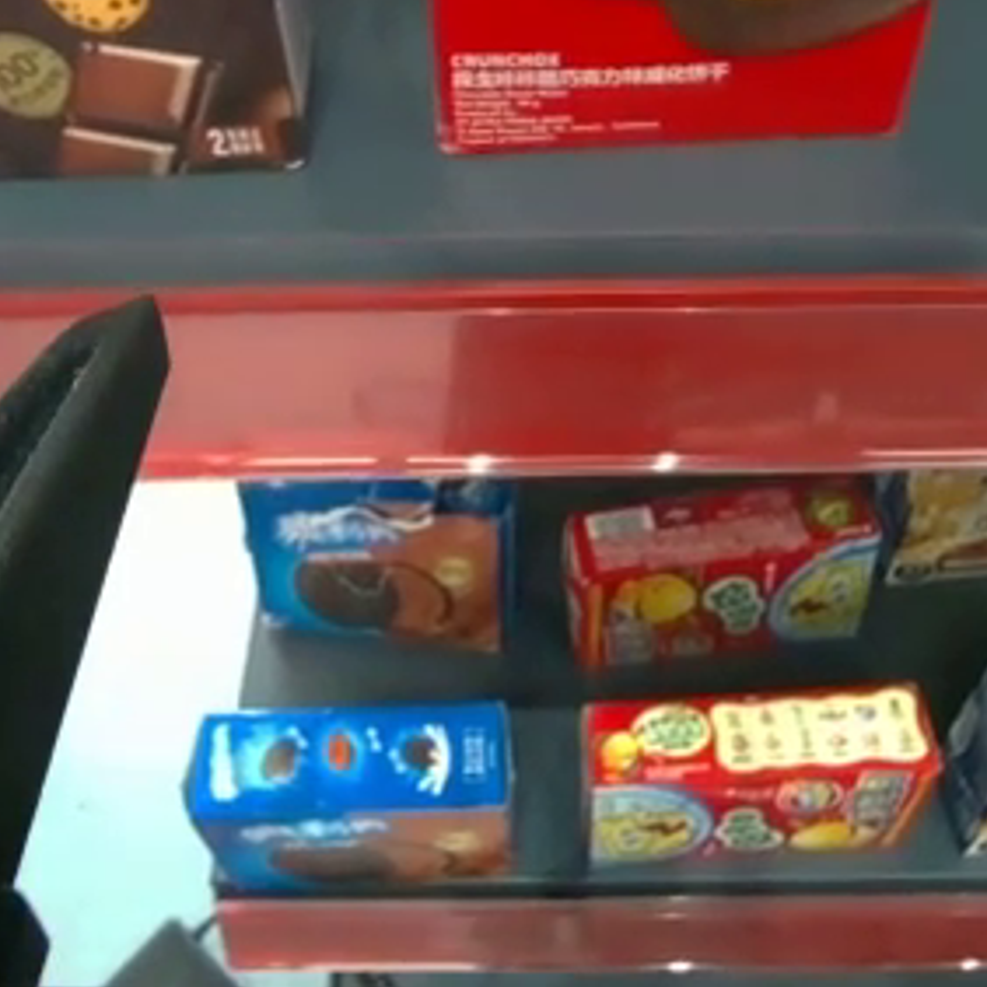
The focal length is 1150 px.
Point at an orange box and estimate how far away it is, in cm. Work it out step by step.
Location: (764, 771)
Endpoints: (592, 784), (941, 763)
Size in the image = √((941 - 592)² + (784 - 763)²) = 350 px
True size ≈ 14.2 cm
Depth = focal length · true size / size in the image = 1150 · 14.2 / 350 = 46.7 cm
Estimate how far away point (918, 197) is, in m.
0.225
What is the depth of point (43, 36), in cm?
20.7
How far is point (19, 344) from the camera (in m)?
0.219
